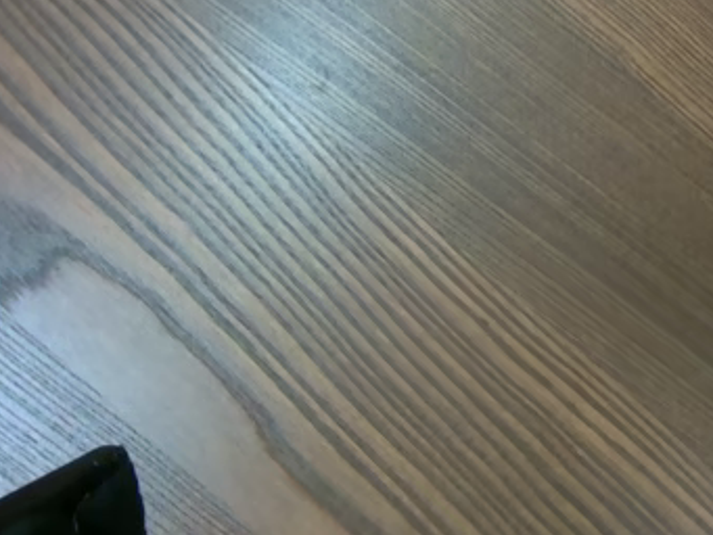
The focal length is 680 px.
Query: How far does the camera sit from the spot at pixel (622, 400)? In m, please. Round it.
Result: about 0.29 m
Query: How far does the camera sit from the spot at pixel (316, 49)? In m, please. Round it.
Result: about 0.32 m
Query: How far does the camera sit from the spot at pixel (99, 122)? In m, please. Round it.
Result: about 0.33 m
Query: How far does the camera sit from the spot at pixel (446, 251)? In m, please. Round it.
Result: about 0.31 m
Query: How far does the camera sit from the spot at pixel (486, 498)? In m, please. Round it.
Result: about 0.30 m
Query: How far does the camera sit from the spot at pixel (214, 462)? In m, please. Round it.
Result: about 0.31 m
